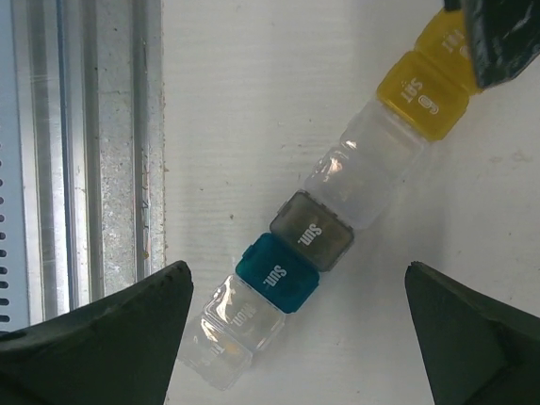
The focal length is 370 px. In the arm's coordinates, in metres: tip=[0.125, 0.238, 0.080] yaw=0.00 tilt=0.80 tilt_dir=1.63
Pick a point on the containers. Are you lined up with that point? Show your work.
Containers: at (311, 233)
Where the gripper would land if lowered straight down: (304, 254)
Offset right in the picture ~ 0.004 m
Offset up in the picture ~ 0.011 m
Picture right, in the arm's axes = (cos(yaw), sin(yaw)) = (cos(0.00), sin(0.00)) = (1.000, 0.000)
Picture up, in the arm's axes = (-sin(yaw), cos(yaw)) = (0.000, 1.000)
Move = offset right * picture right + offset up * picture up = 0.004 * (1.000, 0.000) + 0.011 * (0.000, 1.000) = (0.004, 0.011) m
Target = tip + move = (0.125, 0.238) + (0.004, 0.011) = (0.129, 0.249) m
Distance to move = sqrt(0.004**2 + 0.011**2) = 0.012 m
Lined up (within 0.02 m)? 0.012 < 0.02, so yes
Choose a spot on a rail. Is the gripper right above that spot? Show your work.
Rail: at (94, 138)
Where the gripper would land if lowered straight down: (304, 254)
Offset right in the picture ~ -0.126 m
Offset up in the picture ~ 0.063 m
Picture right, in the arm's axes = (cos(yaw), sin(yaw)) = (cos(0.00), sin(0.00)) = (1.000, 0.000)
Picture up, in the arm's axes = (-sin(yaw), cos(yaw)) = (0.000, 1.000)
Move = offset right * picture right + offset up * picture up = -0.126 * (1.000, 0.000) + 0.063 * (0.000, 1.000) = (-0.126, 0.063) m
Target = tip + move = (0.125, 0.238) + (-0.126, 0.063) = (-0.001, 0.301) m
Distance to move = sqrt((-0.126)**2 + 0.063**2) = 0.141 m
Lined up (within 0.02 m)? 0.141 >= 0.02, so no
